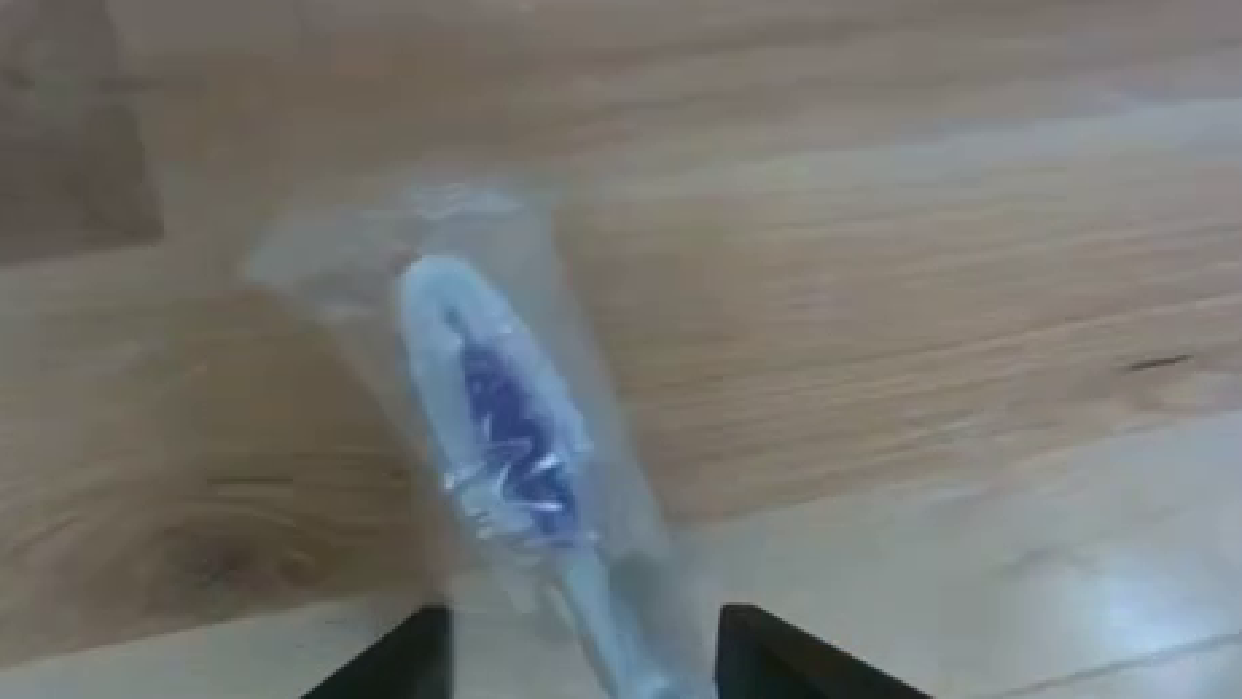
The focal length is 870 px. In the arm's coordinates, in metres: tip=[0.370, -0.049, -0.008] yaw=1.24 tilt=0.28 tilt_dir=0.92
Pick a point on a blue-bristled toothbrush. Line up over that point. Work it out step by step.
Blue-bristled toothbrush: pixel (512, 444)
Going straight down, the gripper lands at: (585, 619)
Gap right in the image ~ -0.010 m
Gap up in the image ~ 0.025 m
Image right, in the arm's axes = (cos(yaw), sin(yaw)) = (cos(1.24), sin(1.24)) = (0.325, 0.946)
Image up, in the arm's axes = (-sin(yaw), cos(yaw)) = (-0.946, 0.325)
Move = gap right * image right + gap up * image up = -0.010 * (0.325, 0.946) + 0.025 * (-0.946, 0.325) = (-0.027, -0.001) m
New position = tip + move = (0.370, -0.049) + (-0.027, -0.001) = (0.343, -0.050) m
Length of the move = sqrt((-0.027)**2 + (-0.001)**2) = 0.027 m
Lined up before the move (within 0.02 m)? 0.027 >= 0.02, so no
